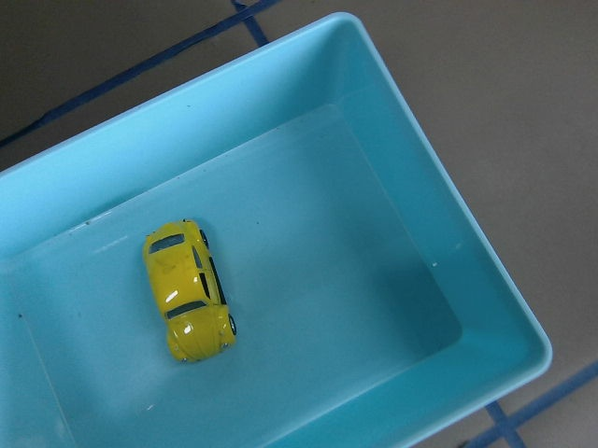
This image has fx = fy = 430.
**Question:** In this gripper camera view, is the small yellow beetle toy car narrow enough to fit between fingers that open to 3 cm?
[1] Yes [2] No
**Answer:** [2]

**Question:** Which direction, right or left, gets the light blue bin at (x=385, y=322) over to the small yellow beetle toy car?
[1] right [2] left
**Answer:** [2]

